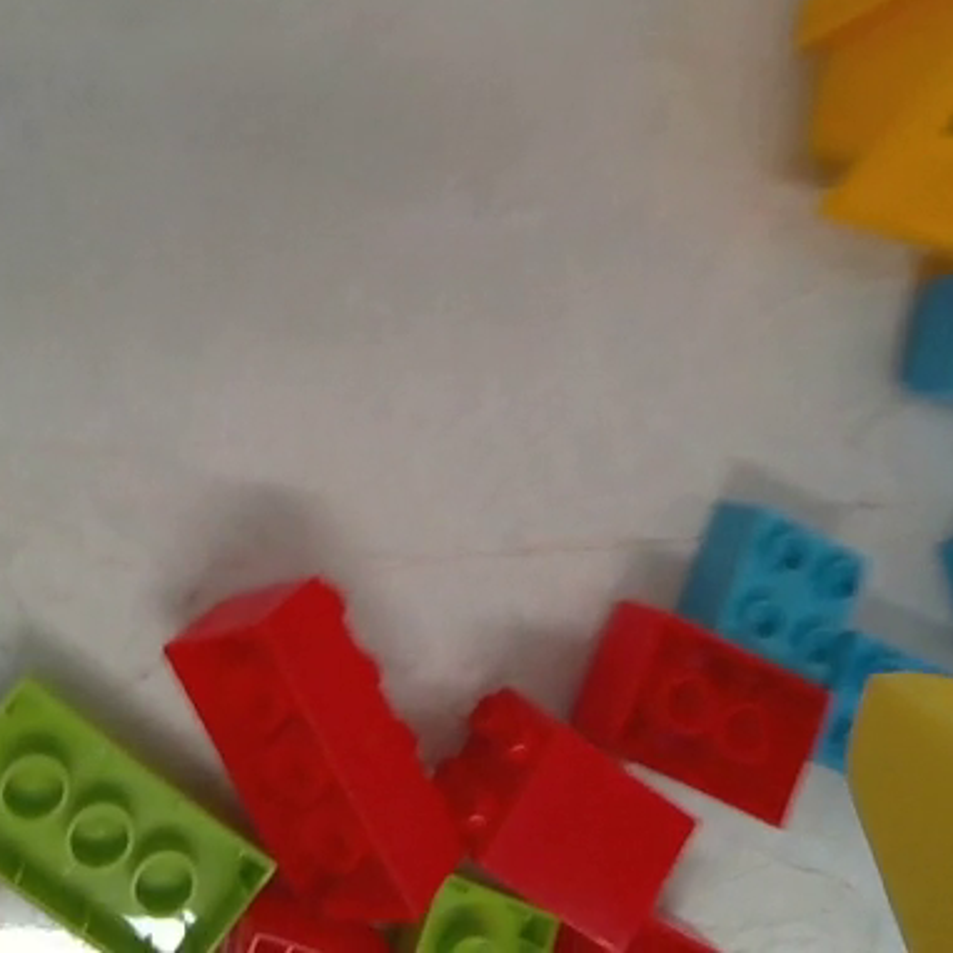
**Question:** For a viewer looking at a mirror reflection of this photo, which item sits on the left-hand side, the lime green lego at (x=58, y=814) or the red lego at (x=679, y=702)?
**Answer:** The red lego.

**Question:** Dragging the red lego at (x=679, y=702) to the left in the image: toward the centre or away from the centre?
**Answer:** Toward the centre.

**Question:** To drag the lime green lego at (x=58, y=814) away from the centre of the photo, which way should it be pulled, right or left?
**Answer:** Left.

